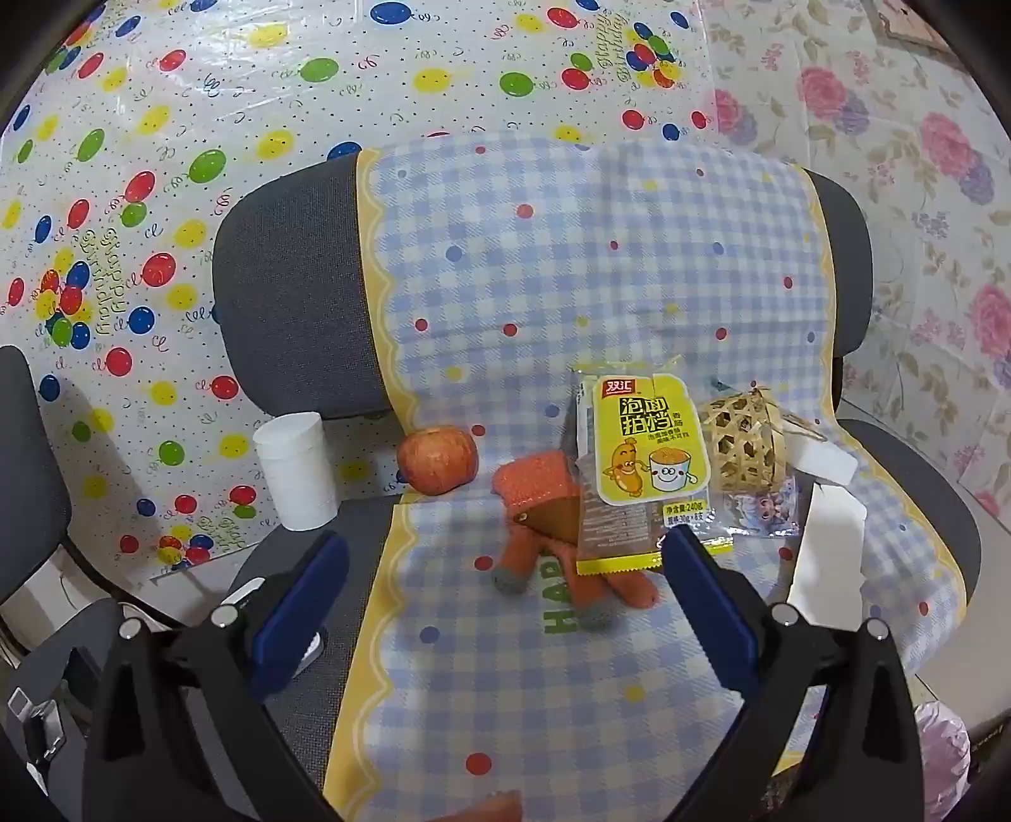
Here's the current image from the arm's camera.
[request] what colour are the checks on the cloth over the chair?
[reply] light blue and white
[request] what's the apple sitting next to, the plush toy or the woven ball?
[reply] The apple is next to the plush toy.
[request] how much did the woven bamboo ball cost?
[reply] Can't tell its price from the photo.
